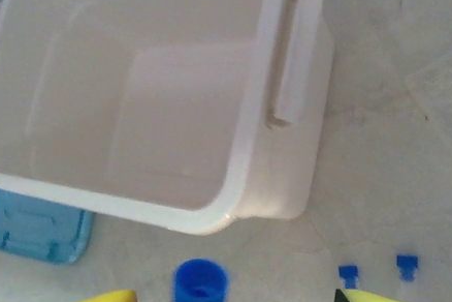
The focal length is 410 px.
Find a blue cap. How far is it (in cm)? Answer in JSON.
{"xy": [407, 262], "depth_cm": 31.6}
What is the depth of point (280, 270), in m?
0.38
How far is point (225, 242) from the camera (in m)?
0.41
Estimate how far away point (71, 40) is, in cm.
46.6
